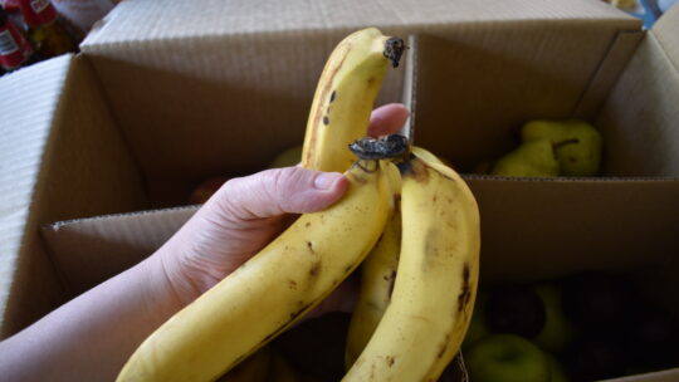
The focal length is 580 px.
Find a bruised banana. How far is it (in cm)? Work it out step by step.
Position in the image: (377, 277)
Edges: (347, 367), (423, 148)
Span in pixels = sqrt((423 - 347)^2 + (367 - 148)^2) = 232 px
Real span: about 14.5 cm
Distance = focal length * real span / span in pixels = 580 * 14.5 / 232 = 36.2 cm
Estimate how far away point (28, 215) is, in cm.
40.7
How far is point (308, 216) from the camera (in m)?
0.328
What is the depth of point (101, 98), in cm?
53.8
